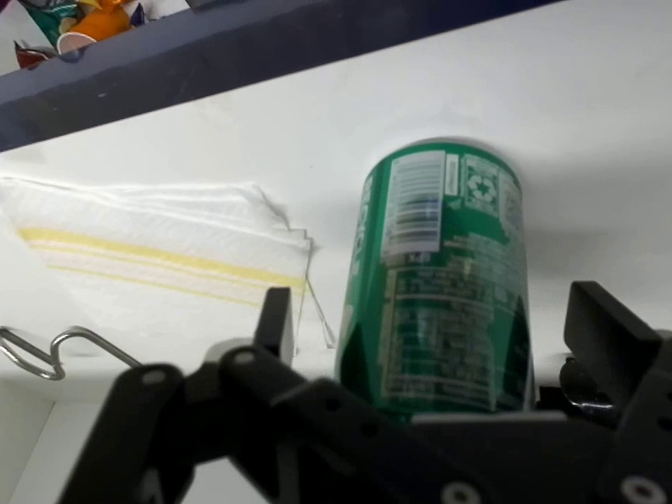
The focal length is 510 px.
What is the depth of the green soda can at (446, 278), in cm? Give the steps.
Physical size: about 5.4 cm
Endpoints: (347, 284), (526, 274)
Size in pixels = sqrt((526 - 347)^2 + (284 - 274)^2) = 179 px
Depth = focal length * physical size / size in pixels = 510 * 5.4 / 179 = 15.4 cm
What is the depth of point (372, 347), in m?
0.14
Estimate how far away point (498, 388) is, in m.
0.13
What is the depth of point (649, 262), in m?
0.20
